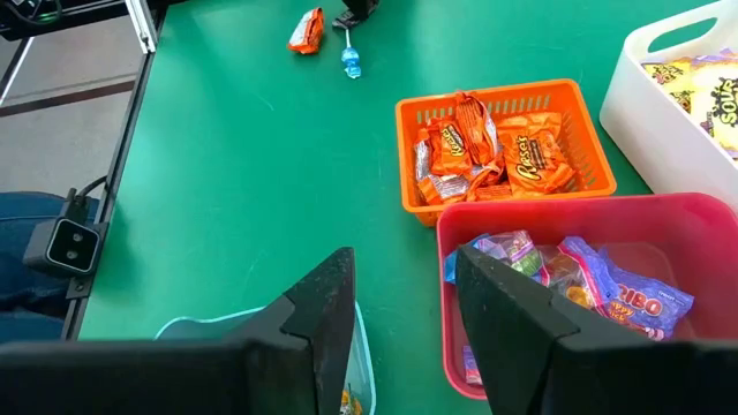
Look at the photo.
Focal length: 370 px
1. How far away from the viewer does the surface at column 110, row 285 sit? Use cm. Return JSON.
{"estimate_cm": 36.1}
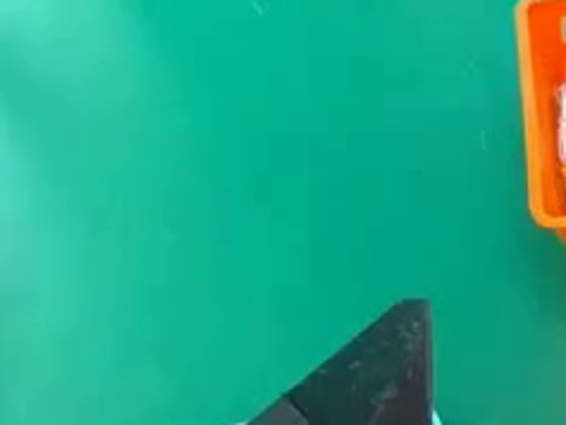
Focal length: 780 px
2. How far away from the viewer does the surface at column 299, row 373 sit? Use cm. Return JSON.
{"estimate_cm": 33.9}
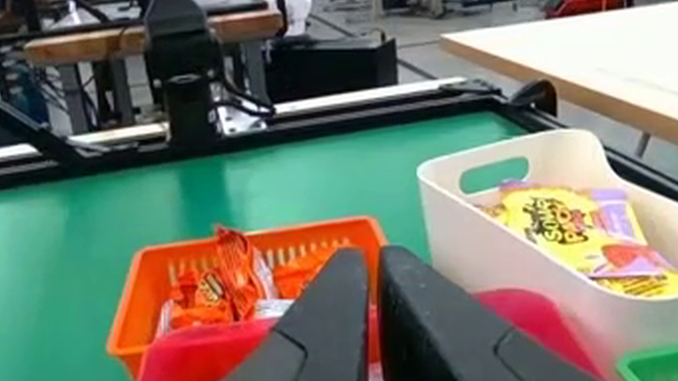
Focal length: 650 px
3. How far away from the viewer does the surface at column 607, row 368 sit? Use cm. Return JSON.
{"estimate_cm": 29.0}
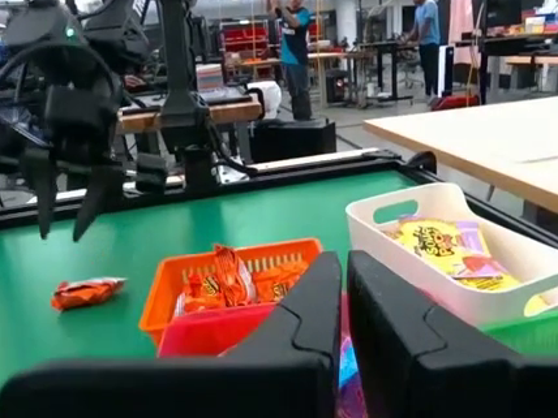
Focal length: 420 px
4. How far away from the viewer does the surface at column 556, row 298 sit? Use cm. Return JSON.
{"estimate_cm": 29.3}
